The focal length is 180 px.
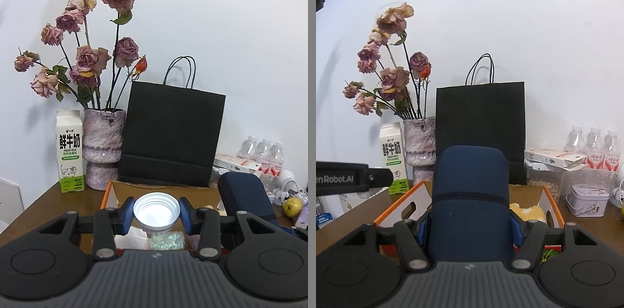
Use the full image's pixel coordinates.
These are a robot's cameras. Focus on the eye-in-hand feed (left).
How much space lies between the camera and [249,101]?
1.703ft

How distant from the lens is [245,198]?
0.533ft

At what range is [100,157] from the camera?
0.47 metres

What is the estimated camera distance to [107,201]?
355 millimetres

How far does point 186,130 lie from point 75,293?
44.1 cm

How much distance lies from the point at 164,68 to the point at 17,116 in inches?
24.99

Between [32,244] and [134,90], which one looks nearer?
[32,244]

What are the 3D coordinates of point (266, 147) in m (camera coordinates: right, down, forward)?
(0.395, -0.027, 0.530)

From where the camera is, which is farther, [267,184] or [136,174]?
[267,184]

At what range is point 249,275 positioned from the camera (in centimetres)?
4.1

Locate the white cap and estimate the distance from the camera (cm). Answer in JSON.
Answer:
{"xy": [156, 211], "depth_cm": 13.0}

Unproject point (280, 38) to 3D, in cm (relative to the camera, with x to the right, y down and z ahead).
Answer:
(47.9, -44.6, 43.2)

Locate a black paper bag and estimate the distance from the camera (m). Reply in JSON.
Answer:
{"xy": [172, 135], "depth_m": 0.458}

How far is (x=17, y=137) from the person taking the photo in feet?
2.01

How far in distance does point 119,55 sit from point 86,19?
0.35m

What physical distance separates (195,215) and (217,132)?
368 mm

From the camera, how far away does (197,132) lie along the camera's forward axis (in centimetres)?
44.7

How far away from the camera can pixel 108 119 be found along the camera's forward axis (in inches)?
17.71

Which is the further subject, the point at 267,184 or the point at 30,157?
the point at 30,157
